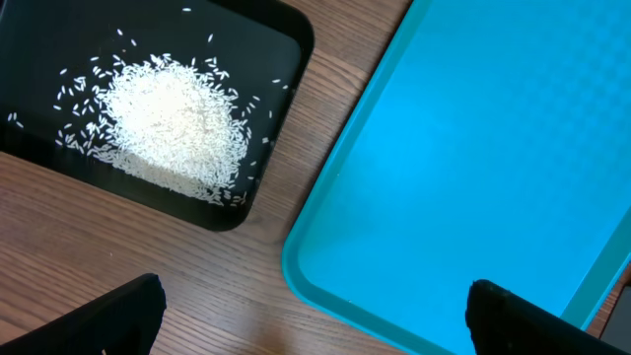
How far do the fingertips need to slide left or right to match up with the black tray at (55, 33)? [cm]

left: 22.6

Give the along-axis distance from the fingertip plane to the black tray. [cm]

23.1

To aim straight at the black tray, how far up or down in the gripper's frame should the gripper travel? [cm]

up: 6.5

